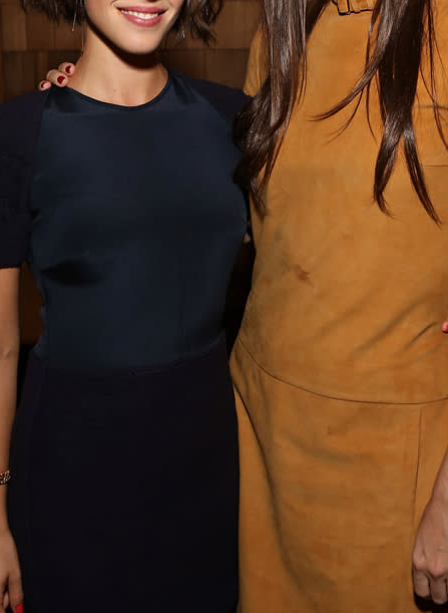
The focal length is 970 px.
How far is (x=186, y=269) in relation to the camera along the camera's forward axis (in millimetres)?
1545

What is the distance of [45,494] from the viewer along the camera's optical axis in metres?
1.56

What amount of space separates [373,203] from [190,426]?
0.48m

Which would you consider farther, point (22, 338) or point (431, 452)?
point (22, 338)

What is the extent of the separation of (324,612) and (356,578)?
9cm

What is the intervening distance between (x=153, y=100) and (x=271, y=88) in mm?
197

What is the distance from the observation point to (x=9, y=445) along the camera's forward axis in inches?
63.4

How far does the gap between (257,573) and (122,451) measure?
0.34 metres

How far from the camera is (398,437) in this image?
148cm

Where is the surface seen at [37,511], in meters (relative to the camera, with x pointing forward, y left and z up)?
(1.57, 0.29, -0.32)

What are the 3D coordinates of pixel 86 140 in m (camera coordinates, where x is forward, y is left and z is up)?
(1.49, 0.21, 0.25)

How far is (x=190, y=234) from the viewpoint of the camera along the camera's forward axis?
1.54 metres

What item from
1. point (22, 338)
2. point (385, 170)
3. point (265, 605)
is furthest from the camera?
point (22, 338)

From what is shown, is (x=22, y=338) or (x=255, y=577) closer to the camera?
(x=255, y=577)

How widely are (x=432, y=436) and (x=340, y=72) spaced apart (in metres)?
0.57

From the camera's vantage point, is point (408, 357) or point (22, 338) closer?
point (408, 357)

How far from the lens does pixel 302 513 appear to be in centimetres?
158

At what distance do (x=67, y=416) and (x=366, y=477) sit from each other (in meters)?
0.47

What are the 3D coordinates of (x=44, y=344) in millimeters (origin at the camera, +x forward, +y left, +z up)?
(1573, 285, -60)

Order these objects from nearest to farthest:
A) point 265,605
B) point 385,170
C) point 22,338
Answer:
point 385,170 → point 265,605 → point 22,338

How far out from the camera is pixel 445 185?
4.50 feet

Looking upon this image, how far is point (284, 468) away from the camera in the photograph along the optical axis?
159cm

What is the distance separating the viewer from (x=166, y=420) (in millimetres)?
1568
